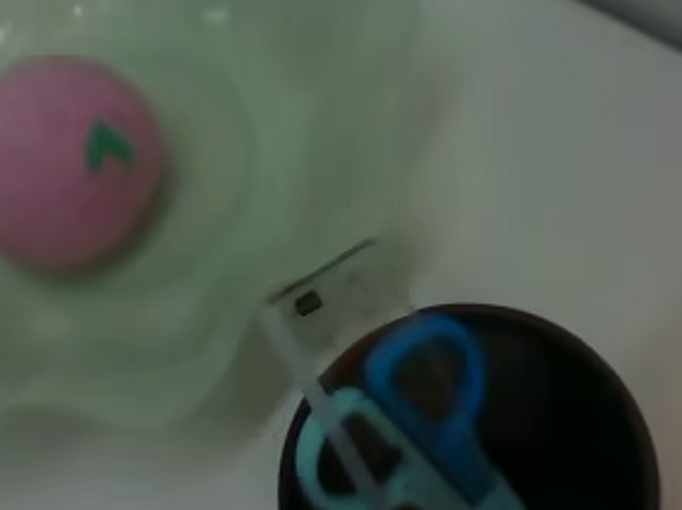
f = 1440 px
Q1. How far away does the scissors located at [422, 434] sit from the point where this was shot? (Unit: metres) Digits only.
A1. 0.335

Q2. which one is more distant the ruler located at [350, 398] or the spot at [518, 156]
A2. spot at [518, 156]

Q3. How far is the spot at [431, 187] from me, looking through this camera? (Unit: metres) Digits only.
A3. 0.463

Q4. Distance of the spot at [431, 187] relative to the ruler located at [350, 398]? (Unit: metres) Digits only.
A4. 0.151

